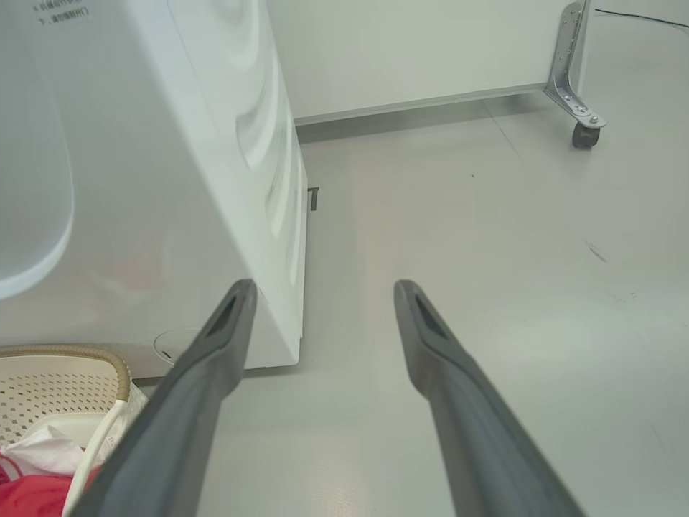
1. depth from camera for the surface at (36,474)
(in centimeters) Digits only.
25.5
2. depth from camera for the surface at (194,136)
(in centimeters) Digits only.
20.2
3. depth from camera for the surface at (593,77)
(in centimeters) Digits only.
86.5
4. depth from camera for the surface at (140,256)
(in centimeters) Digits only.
24.8
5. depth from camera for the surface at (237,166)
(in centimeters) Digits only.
27.0
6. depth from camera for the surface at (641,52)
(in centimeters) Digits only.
92.6
